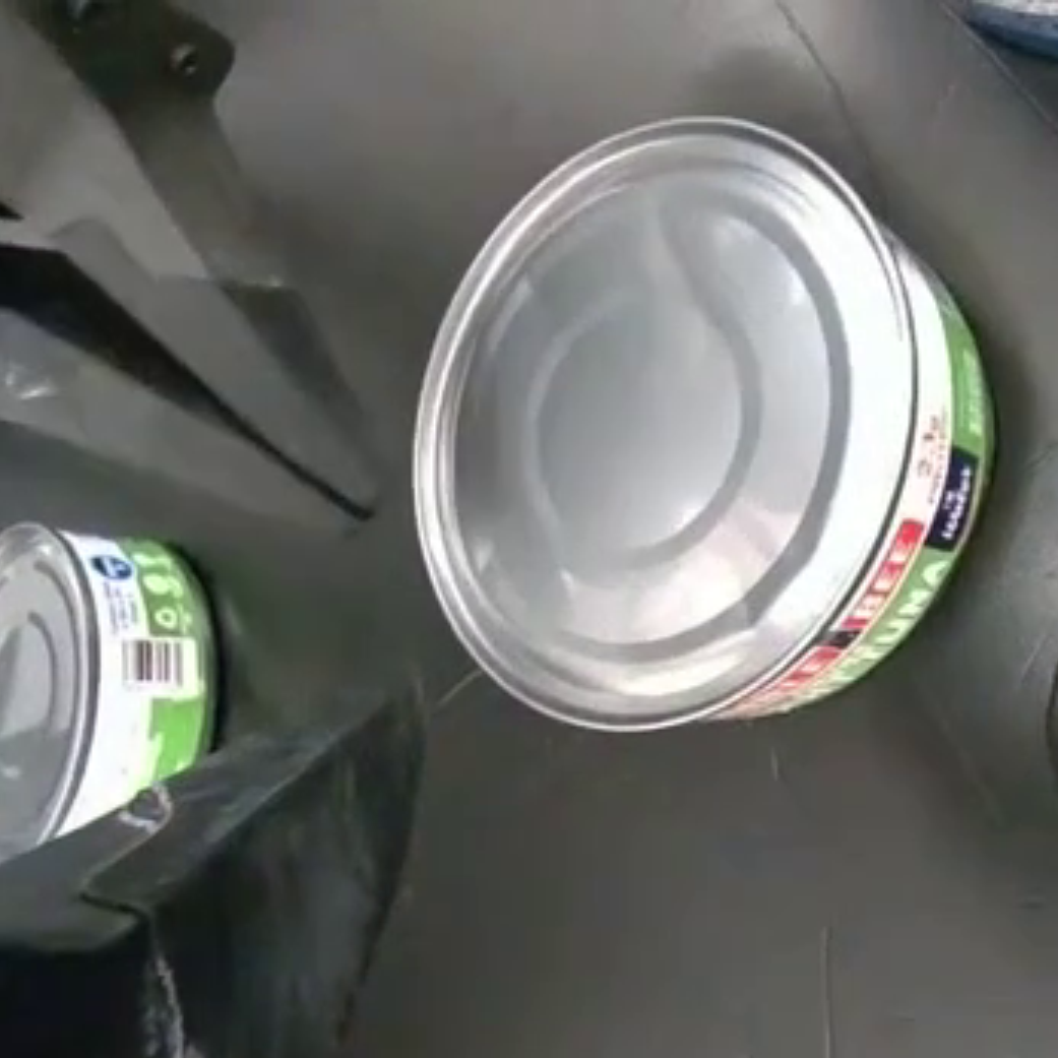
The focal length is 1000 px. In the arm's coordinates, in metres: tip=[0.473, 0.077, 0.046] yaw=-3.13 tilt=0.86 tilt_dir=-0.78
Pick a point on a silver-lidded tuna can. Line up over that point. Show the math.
Silver-lidded tuna can: pixel (708, 431)
Where the gripper would land: (929, 729)
Offset right in the picture ≈ -0.008 m
Offset up in the picture ≈ 0.034 m
Picture right, in the arm's axes = (cos(yaw), sin(yaw)) = (cos(-3.13), sin(-3.13)) = (-1.000, -0.012)
Picture up, in the arm's axes = (-sin(yaw), cos(yaw)) = (0.012, -1.000)
Move = offset right * picture right + offset up * picture up = -0.008 * (-1.000, -0.012) + 0.034 * (0.012, -1.000) = (0.008, -0.034) m
New position = tip + move = (0.473, 0.077) + (0.008, -0.034) = (0.481, 0.043) m
Distance to move = sqrt(0.008^2 + (-0.034)^2) = 0.035 m
Lined up before the move (within 0.02 m)? 0.035 >= 0.02, so no
